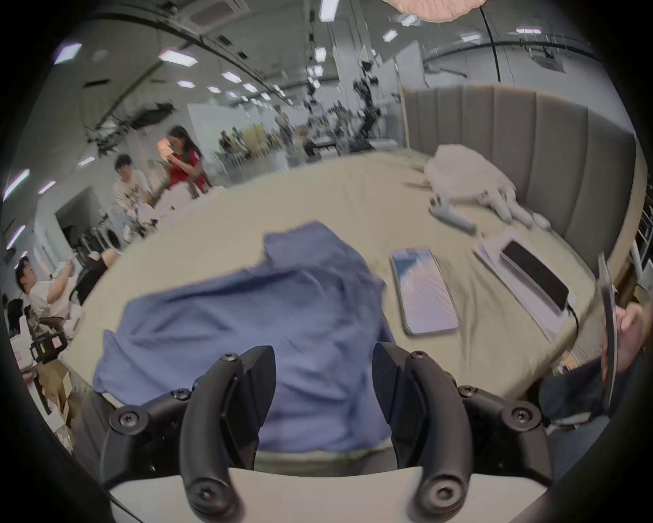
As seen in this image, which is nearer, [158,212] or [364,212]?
[364,212]

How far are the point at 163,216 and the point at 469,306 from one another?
1.686 m

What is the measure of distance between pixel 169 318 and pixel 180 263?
0.215 meters

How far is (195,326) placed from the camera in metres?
0.275

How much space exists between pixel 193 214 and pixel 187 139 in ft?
3.782

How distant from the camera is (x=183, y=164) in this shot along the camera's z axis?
1.224 metres

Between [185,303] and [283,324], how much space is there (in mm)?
238

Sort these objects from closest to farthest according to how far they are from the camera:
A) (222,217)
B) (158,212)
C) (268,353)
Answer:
1. (268,353)
2. (222,217)
3. (158,212)

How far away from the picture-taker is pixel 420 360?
6.2 centimetres

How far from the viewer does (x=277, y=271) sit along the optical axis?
313 mm

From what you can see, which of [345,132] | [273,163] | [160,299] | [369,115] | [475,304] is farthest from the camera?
[273,163]

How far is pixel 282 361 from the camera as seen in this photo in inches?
8.02

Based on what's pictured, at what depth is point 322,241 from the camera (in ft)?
1.192

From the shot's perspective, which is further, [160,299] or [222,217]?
[222,217]

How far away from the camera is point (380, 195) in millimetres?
506

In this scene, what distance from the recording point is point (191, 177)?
1250 millimetres

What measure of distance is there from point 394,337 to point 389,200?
37.7 cm

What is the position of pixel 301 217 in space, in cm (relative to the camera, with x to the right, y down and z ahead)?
(-6.5, -11.5, 49.0)

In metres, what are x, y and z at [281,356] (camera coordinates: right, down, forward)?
(-0.054, 0.113, 0.211)

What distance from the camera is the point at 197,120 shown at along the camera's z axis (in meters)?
4.490

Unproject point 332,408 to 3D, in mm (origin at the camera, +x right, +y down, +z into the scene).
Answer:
(6, 149, 161)

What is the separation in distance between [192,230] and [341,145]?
148.20 inches
